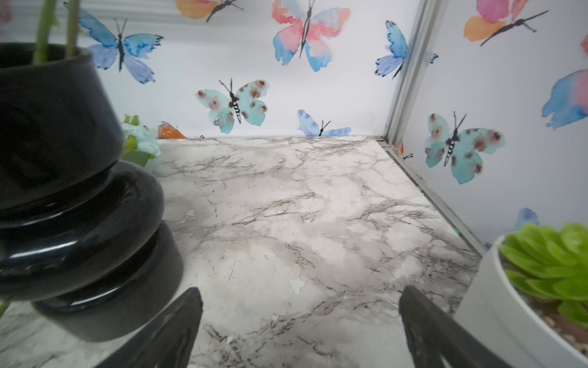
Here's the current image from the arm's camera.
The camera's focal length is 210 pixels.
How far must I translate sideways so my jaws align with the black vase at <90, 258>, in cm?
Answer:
left: 11.8 centimeters
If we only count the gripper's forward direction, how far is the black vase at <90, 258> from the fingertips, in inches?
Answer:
0.9 inches
